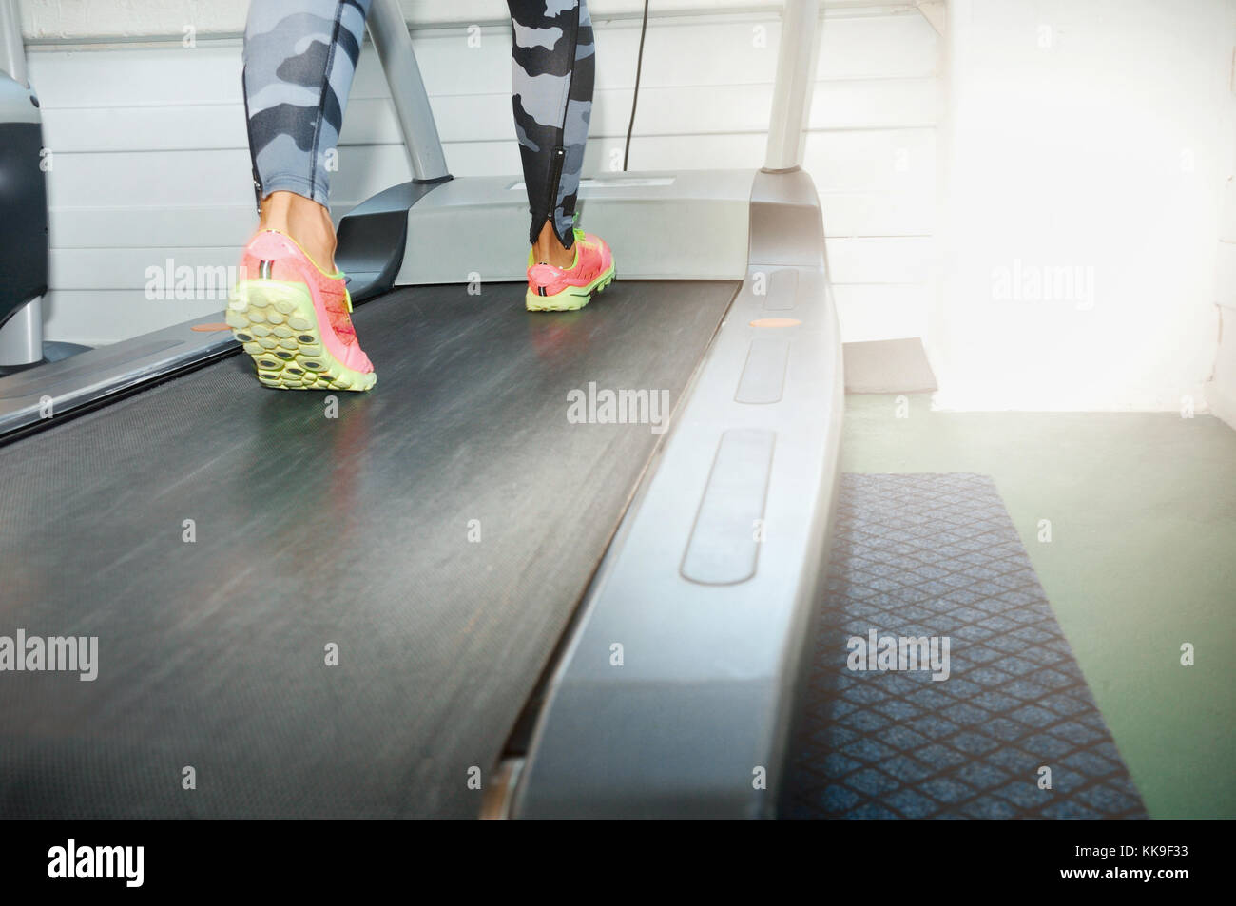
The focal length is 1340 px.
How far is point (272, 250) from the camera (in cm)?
155.8
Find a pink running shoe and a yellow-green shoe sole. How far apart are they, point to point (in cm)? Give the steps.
Pink running shoe: at (296, 319), depth ≈ 158.2 cm
Yellow-green shoe sole: at (288, 338), depth ≈ 162.9 cm
Difference in the image plane ≈ 2.8 cm
Depth difference = 162.9 − 158.2 = 4.7 cm
Straight-line distance = √(difference in the image plane² + depth difference²) = √(2.8² + 4.7²) = 5.5 cm
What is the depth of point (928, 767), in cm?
138.1
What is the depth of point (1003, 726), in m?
1.430
